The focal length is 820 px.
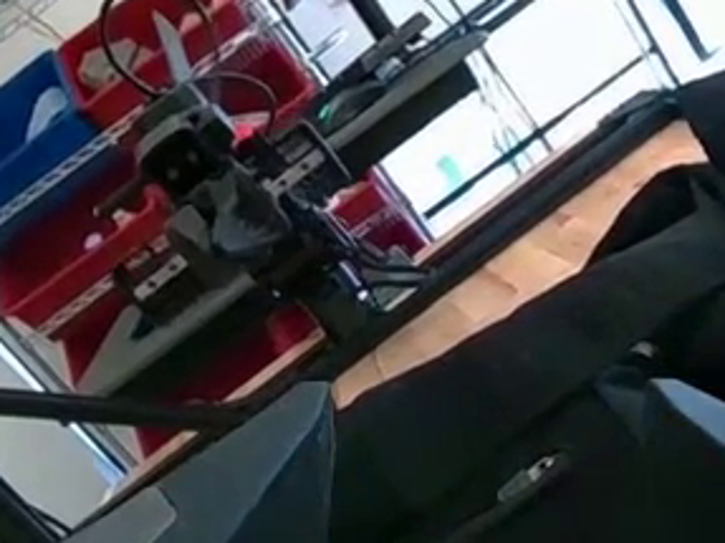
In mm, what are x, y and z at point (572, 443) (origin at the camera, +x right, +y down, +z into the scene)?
(77, 63, 294)

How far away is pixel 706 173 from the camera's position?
0.377m

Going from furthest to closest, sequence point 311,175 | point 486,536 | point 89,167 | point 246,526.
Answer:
point 89,167
point 311,175
point 486,536
point 246,526

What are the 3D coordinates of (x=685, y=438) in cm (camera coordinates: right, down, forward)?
(3.6, 1.9, 8.9)

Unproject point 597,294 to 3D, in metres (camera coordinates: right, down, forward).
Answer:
(0.099, 0.010, 0.337)

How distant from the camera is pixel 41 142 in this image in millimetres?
1988

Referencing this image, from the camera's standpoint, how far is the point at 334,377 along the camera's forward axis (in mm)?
735

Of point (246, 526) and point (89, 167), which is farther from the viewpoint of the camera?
point (89, 167)

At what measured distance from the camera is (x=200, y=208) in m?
0.590

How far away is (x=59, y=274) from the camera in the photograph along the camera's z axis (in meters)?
2.005

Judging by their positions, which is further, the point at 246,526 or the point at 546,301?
the point at 546,301

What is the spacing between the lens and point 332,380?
73.4cm

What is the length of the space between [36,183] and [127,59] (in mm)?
369

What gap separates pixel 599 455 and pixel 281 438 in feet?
0.739

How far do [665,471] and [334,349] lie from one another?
66.9cm

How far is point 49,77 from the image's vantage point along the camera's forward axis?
81.31 inches

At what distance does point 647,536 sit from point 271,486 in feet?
0.715

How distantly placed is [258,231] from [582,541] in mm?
379

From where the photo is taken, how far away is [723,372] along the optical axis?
29.0 cm

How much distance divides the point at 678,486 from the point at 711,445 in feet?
0.034

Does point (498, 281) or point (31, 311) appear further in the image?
point (31, 311)

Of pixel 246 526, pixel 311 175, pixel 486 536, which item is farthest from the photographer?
pixel 311 175

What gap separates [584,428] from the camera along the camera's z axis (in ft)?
0.970
